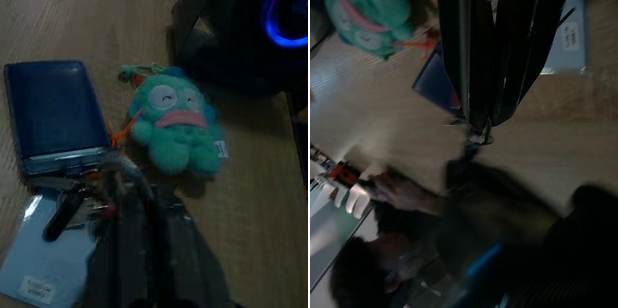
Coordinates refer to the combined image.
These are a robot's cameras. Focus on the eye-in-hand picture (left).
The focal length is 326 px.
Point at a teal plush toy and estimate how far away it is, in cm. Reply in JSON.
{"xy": [174, 125], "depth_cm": 26.0}
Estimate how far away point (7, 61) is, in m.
0.266
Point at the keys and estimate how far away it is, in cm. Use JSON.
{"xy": [74, 200], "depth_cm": 22.6}
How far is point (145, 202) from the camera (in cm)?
9.2
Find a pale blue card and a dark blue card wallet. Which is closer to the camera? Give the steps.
Pale blue card: pixel (49, 260), depth ≈ 21.2 cm
Dark blue card wallet: pixel (55, 117), depth ≈ 24.8 cm
Compare the depths: 21.2 < 24.8
Closer to the camera: pale blue card
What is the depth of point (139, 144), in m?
0.279
